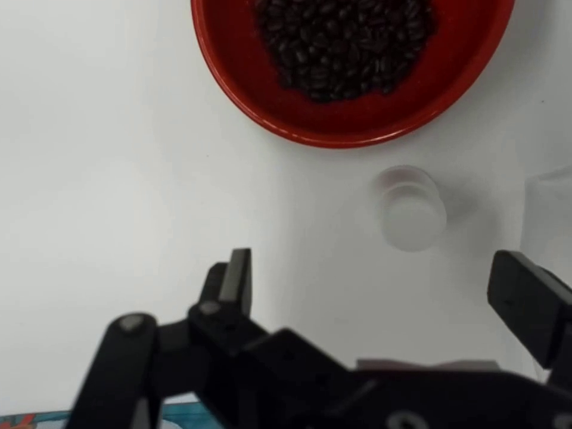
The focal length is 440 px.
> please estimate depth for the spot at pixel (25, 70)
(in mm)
320 mm or so.
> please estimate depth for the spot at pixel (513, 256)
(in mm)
149 mm or so.
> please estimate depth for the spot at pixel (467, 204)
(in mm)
276 mm or so.
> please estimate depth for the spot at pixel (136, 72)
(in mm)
305 mm or so.
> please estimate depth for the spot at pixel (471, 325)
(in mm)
289 mm or so.
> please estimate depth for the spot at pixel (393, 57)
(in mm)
263 mm or so.
